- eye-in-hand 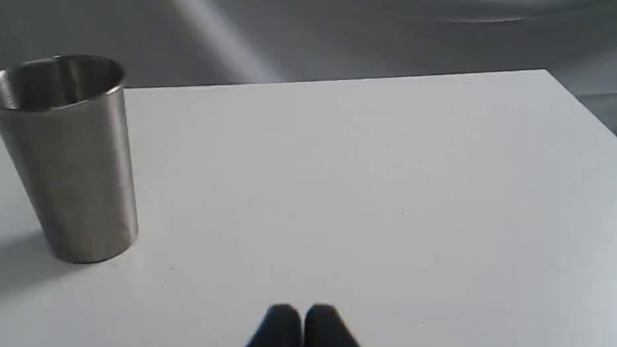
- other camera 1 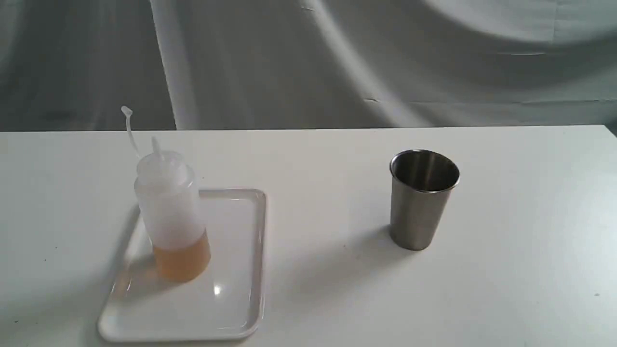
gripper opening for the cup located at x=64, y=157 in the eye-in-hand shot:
3 in
